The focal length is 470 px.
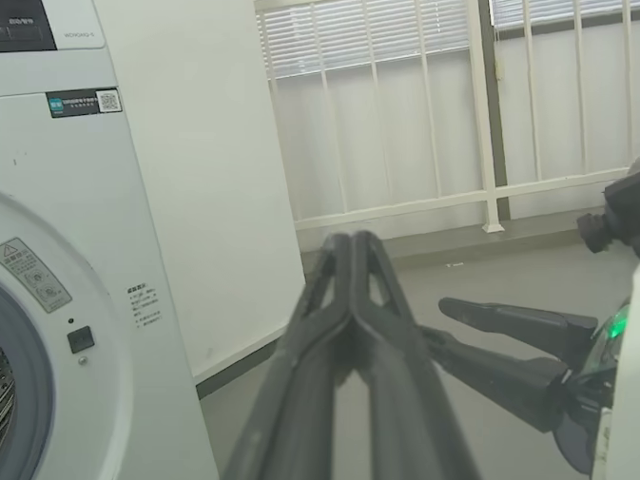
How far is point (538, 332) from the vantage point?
0.255m

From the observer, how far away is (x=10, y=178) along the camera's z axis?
434 millimetres

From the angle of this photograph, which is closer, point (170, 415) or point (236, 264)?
point (170, 415)

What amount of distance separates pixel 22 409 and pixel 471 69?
1.506 m

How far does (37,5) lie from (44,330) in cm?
31.1

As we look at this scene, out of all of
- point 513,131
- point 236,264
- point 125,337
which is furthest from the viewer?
point 513,131

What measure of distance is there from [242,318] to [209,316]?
9.9 cm

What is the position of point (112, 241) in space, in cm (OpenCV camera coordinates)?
(-21.2, 0.1, 49.7)

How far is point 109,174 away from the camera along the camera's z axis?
48.6 cm

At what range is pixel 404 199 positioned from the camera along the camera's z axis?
1.797 m

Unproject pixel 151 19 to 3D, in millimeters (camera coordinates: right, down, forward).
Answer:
(-390, -512, 1083)

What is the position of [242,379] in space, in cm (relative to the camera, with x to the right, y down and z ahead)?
(-20.1, 36.3, 125.2)

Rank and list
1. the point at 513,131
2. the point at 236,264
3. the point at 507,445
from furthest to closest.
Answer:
the point at 513,131, the point at 236,264, the point at 507,445

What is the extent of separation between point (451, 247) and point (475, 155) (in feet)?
1.181

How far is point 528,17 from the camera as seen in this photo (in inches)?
58.08

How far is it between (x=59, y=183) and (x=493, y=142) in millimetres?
1444

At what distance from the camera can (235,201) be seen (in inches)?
50.44

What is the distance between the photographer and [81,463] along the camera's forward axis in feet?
1.690

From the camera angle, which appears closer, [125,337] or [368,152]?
[125,337]

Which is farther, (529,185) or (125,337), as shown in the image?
(529,185)

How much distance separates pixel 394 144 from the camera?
1.731 metres

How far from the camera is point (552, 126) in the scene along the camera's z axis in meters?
1.578

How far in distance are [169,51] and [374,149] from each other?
0.846 meters
